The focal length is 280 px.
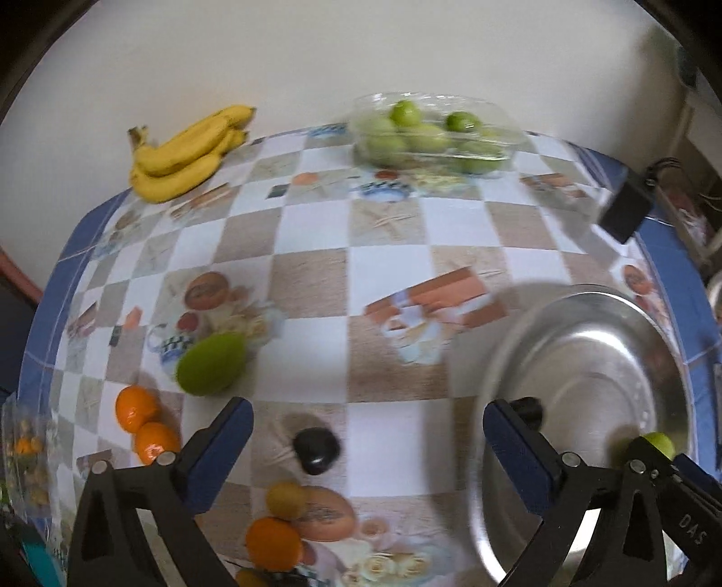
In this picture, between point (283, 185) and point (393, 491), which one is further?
point (283, 185)

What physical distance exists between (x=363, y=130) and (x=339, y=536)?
1.115 ft

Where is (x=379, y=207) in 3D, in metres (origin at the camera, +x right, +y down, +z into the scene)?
(0.013, -0.100, 0.238)

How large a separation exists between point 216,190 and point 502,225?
327 mm

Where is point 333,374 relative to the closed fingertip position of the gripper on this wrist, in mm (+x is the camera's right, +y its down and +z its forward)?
(-21, 2, 47)

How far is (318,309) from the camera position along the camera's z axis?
0.651 ft

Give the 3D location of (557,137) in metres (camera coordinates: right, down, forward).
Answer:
(0.317, -0.298, 0.304)

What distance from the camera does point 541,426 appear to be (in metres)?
0.13

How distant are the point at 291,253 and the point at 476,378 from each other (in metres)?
0.17

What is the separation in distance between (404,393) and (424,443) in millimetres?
34

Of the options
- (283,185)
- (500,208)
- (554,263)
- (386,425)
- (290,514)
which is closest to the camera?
(290,514)

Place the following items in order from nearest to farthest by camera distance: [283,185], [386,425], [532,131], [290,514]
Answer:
[290,514]
[386,425]
[283,185]
[532,131]

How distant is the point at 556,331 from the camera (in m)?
0.17

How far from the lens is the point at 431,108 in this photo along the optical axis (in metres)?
0.27

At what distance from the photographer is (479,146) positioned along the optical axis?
214 millimetres

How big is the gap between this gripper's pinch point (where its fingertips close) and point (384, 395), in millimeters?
43

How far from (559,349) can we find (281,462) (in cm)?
20.8

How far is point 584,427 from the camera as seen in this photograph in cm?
14.2

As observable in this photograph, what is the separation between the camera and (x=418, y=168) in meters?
0.26

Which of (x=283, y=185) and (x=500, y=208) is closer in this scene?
(x=500, y=208)

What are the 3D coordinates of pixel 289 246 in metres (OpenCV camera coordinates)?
(-0.066, -0.061, 0.226)

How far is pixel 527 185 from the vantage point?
0.813ft

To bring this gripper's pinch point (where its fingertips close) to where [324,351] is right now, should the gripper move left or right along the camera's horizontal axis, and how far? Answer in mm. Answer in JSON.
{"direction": "left", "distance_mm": 27}

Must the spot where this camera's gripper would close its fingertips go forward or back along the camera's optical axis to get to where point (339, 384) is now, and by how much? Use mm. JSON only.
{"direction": "forward", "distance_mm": 44}

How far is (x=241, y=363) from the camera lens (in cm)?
17.3

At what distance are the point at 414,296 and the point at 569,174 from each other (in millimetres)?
304

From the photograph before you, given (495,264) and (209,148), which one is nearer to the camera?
(495,264)
